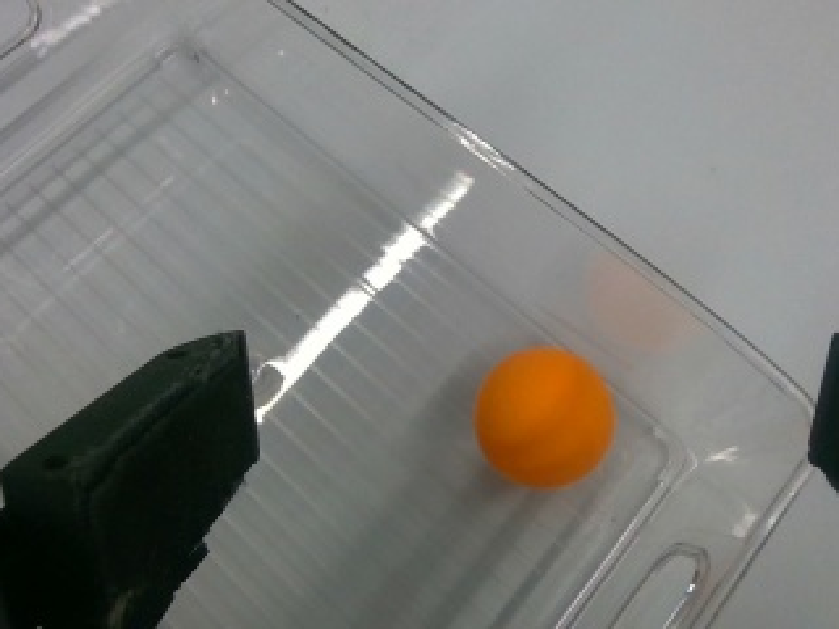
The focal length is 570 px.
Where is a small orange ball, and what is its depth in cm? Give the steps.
Location: (541, 407)
Opposite edges: (544, 347), (544, 486)
Size in the image = 486 - 347 = 139 px
Real size ≈ 3.8 cm
Depth = focal length × real size / size in the image = 570 × 3.8 / 139 = 15.6 cm
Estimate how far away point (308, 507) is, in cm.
17.6
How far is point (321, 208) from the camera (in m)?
0.205
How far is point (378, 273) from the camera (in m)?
0.198
